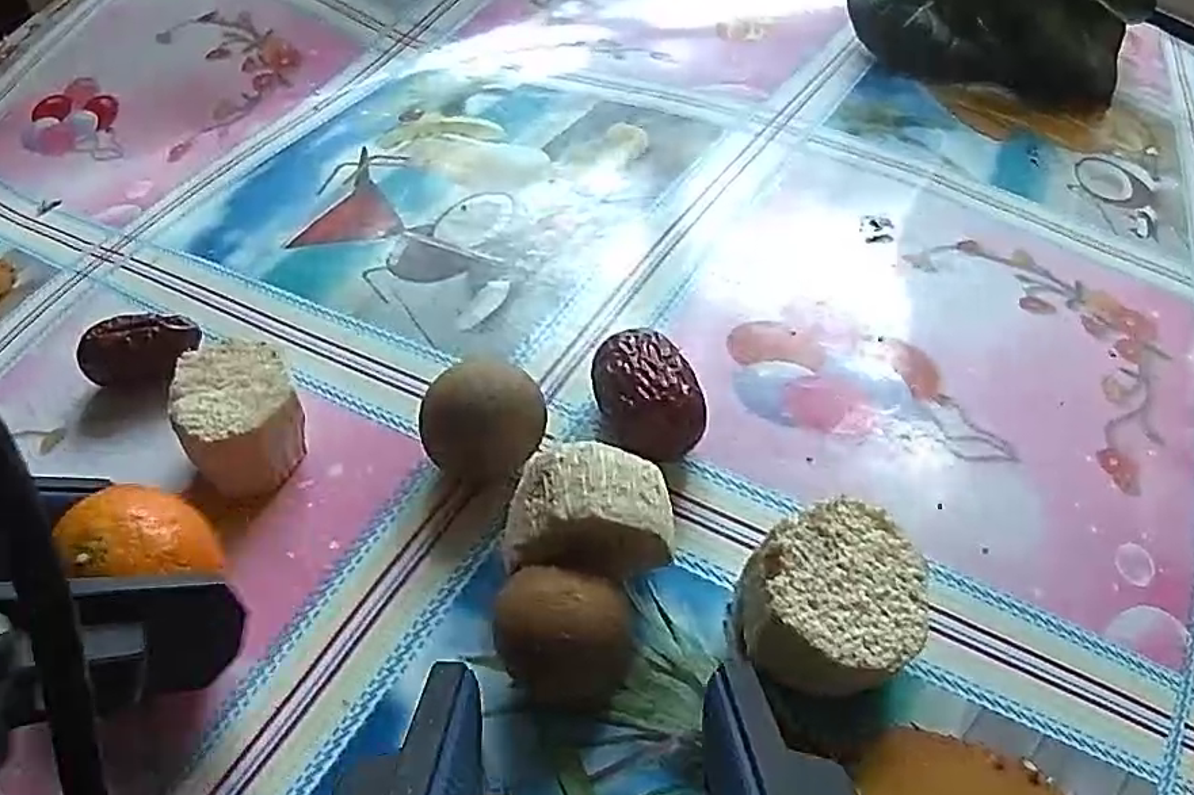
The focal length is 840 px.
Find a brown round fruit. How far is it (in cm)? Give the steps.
Location: (485, 419)
Endpoints: (454, 474), (509, 365)
Size in pixels = sqrt((509 - 454)^2 + (474 - 365)^2) = 122 px
True size ≈ 2.2 cm
Distance = focal length * true size / size in pixels = 840 * 2.2 / 122 = 15.1 cm
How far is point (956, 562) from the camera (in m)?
0.14
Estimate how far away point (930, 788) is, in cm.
11.8
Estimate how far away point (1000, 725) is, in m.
0.12
